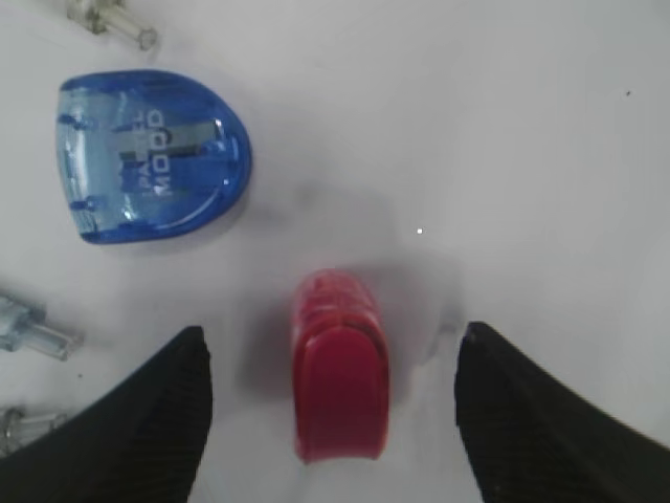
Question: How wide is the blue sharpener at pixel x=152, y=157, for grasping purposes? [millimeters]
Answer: About 41 millimeters across.

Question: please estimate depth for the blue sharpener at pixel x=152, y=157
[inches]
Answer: Looks like 4.3 inches.

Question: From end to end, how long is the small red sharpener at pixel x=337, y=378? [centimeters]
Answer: Roughly 4.3 centimeters at its longest.

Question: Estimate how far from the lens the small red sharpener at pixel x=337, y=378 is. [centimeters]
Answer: It's about 9.9 centimeters away.

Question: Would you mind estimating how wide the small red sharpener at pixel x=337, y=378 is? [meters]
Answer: 0.019 meters wide.

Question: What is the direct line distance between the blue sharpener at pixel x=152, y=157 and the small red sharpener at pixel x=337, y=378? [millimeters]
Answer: About 60 millimeters, straight-line.

